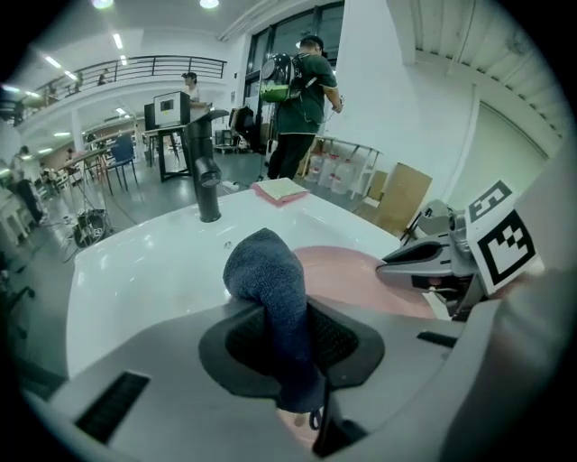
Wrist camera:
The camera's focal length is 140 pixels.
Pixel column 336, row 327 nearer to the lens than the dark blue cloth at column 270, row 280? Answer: Yep.
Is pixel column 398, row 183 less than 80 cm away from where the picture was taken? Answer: Nope.
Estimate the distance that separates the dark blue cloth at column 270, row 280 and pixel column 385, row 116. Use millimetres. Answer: My estimate is 2887 mm.
